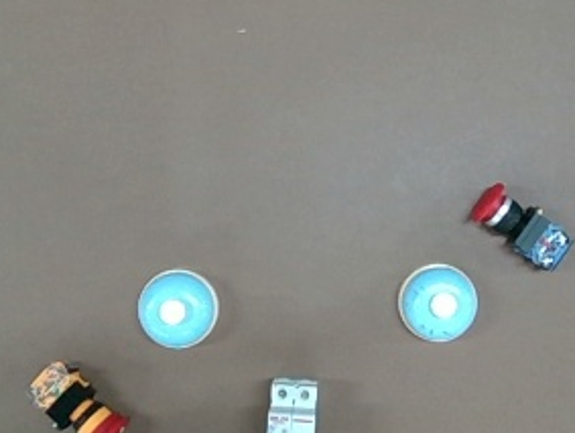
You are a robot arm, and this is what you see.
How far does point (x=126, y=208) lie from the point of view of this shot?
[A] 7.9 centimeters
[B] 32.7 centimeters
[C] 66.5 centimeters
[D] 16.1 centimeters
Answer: C
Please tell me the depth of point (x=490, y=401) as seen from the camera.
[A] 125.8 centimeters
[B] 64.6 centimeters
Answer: B
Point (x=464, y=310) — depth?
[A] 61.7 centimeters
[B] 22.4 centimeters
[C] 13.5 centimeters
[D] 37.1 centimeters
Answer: A
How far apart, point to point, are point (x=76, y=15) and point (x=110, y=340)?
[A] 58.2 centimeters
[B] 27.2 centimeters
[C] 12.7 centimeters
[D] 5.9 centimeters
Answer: B
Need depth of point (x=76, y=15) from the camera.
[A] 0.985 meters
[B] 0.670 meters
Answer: B
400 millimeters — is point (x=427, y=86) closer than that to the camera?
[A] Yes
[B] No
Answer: B
